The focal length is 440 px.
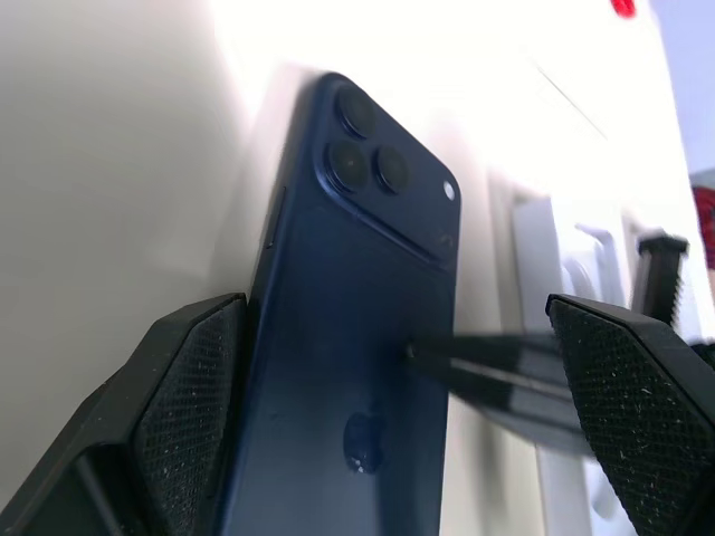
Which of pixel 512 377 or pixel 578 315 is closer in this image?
pixel 578 315

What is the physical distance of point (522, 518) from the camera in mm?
186

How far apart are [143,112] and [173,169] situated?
0.014 metres

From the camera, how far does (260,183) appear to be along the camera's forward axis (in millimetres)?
119

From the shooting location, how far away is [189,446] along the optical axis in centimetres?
6.9

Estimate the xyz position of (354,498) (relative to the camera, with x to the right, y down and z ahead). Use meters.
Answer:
(-0.001, 0.059, 0.112)

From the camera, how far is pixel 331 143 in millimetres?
122

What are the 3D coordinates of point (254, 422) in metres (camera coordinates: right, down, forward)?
(-0.022, 0.032, 0.092)

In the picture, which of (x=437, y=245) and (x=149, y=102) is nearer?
(x=149, y=102)

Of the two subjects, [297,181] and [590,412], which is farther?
[297,181]

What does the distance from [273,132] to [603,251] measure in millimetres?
209

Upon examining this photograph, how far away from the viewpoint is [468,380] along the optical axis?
120mm

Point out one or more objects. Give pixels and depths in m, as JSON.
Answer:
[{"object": "slim navy-blue glossy phone", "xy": [358, 370], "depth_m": 0.117}]

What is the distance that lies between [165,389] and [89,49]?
7.9cm

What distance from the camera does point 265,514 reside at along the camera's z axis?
0.302 feet

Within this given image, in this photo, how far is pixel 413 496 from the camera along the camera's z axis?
0.132m

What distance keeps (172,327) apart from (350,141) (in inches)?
3.08

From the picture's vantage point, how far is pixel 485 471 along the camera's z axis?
6.80 inches
